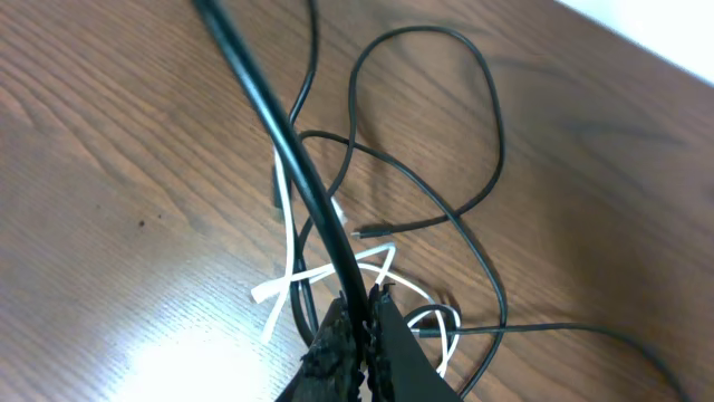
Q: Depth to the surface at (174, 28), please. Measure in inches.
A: 12.7 in.
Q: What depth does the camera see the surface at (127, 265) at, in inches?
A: 11.5 in.
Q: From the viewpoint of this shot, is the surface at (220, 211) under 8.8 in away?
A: Nope.
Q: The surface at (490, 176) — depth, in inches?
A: 12.2 in.
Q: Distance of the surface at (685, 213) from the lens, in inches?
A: 12.2 in.
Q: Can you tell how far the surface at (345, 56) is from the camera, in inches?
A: 12.7 in.
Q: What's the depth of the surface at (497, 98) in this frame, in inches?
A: 12.6 in.
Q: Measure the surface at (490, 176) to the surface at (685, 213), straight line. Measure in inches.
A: 6.8 in.
